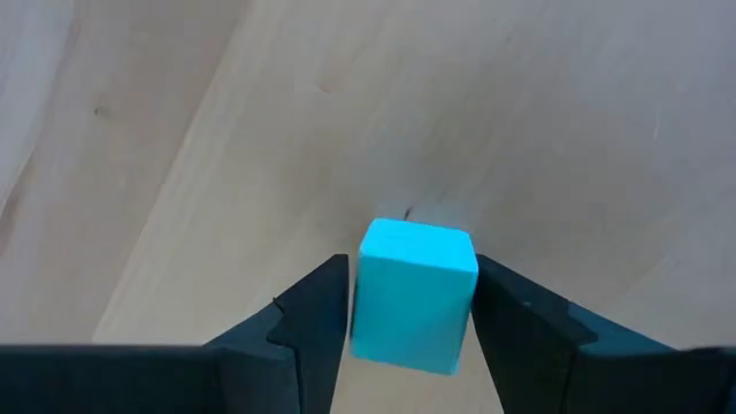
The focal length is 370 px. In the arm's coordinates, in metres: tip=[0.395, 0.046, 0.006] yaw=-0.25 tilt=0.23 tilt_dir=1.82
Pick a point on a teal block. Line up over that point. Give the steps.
Teal block: pixel (411, 292)
Spot straight below the gripper: (405, 276)
Gap right in the image ≈ 0.002 m
Gap up in the image ≈ 0.001 m
Image right, in the arm's axes = (cos(yaw), sin(yaw)) = (cos(-0.25), sin(-0.25)) = (0.969, -0.247)
Image up, in the arm's axes = (-sin(yaw), cos(yaw)) = (0.247, 0.969)
Move = gap right * image right + gap up * image up = 0.002 * (0.969, -0.247) + 0.001 * (0.247, 0.969) = (0.002, 0.000) m
New position = tip + move = (0.395, 0.046) + (0.002, 0.000) = (0.397, 0.046) m
Length of the move = sqrt(0.002^2 + 0.000^2) = 0.002 m
Lined up before moving (within 0.02 m)? 0.002 < 0.02, so yes
